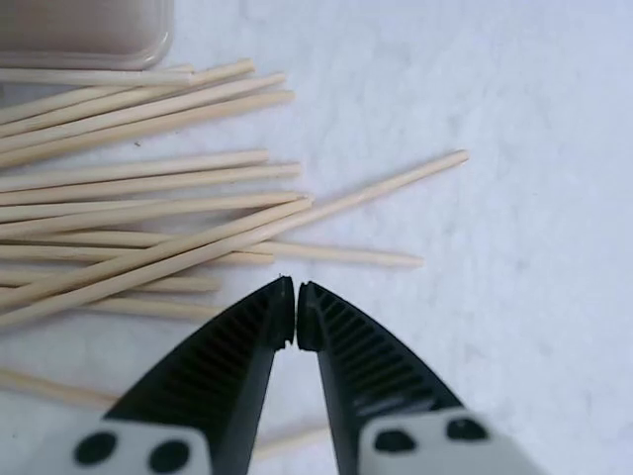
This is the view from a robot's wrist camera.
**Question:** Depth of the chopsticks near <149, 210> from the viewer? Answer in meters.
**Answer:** It's roughly 0.174 m from the lens.

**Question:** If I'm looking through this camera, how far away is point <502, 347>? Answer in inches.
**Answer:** Its depth is about 7.4 in.

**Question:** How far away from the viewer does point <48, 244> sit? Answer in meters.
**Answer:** Approximately 0.170 m.

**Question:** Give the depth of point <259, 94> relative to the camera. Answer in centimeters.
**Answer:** Point <259, 94> sits about 19.2 cm away.

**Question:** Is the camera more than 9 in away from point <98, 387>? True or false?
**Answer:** false

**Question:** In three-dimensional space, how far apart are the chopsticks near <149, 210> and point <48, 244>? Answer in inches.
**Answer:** Roughly 1.5 in.

